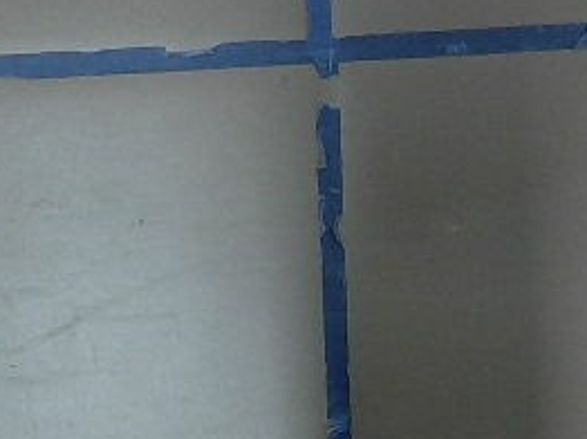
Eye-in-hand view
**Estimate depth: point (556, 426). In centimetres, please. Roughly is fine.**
44 cm.

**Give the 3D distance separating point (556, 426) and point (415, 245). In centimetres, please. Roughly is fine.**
10 cm.

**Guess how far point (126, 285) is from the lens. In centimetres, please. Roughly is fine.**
43 cm.

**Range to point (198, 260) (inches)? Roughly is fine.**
17 in.

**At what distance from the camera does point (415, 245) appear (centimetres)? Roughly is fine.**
43 cm.

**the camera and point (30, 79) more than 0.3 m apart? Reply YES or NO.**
YES.

